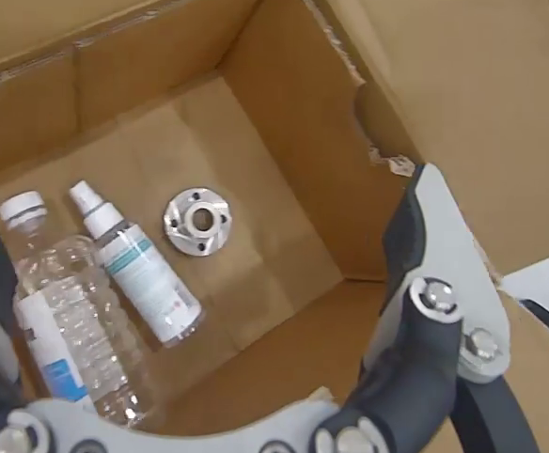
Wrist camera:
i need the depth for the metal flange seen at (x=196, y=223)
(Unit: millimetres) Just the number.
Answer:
366
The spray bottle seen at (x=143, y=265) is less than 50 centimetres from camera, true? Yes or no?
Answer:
Yes
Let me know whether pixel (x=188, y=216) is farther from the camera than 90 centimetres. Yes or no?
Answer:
No
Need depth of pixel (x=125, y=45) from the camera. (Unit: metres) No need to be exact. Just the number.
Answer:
0.24
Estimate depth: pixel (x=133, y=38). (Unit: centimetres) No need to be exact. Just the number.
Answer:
24
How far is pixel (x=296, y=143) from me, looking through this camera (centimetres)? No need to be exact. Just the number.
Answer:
36
